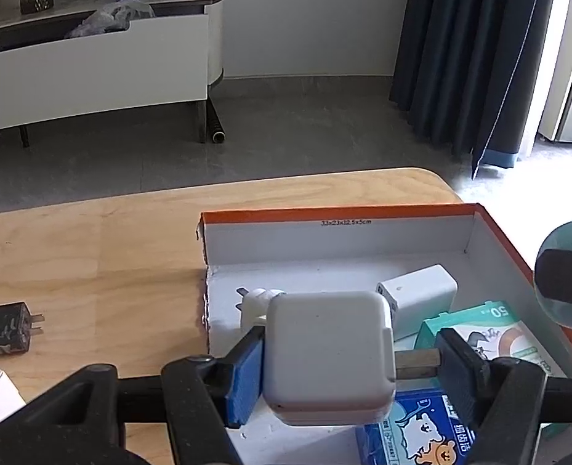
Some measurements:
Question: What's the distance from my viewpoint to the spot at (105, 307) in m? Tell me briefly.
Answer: The spot at (105, 307) appears at a camera distance of 0.32 m.

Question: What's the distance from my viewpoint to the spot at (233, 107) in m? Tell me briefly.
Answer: The spot at (233, 107) appears at a camera distance of 1.56 m.

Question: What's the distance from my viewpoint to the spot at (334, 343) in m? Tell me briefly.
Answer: The spot at (334, 343) appears at a camera distance of 0.13 m.

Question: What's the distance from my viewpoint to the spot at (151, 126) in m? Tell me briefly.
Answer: The spot at (151, 126) appears at a camera distance of 1.42 m.

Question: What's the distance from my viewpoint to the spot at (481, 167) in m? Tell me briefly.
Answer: The spot at (481, 167) appears at a camera distance of 1.31 m.

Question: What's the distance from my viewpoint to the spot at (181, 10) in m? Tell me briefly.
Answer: The spot at (181, 10) appears at a camera distance of 1.09 m.

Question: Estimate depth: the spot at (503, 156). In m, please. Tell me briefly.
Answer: Measured from the camera, the spot at (503, 156) is 1.23 m away.

